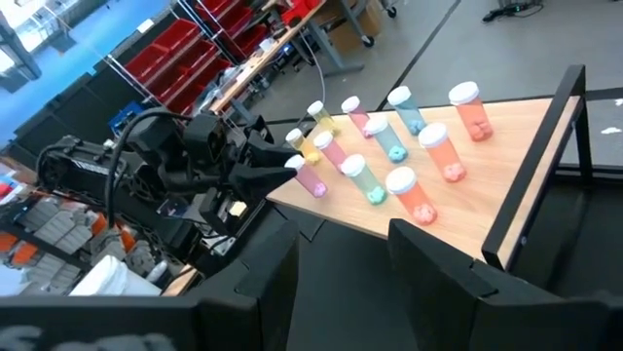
(1) To end up at the yellow bottle located at (x=297, y=140), should the pink medicine bottle located at (x=463, y=96) be nudged left or right?
A) left B) right
Solution: A
(2) Destination is the yellow bottle located at (x=297, y=140). Moving the pink medicine bottle located at (x=463, y=96) there: closer to the camera or farther from the camera?
A) farther B) closer
Solution: A
